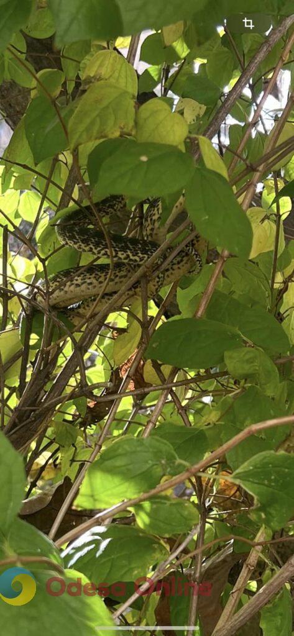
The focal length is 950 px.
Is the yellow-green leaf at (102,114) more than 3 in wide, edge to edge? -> No.
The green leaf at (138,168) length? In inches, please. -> 3.3 in.
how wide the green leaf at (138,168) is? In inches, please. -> 1.7 in.
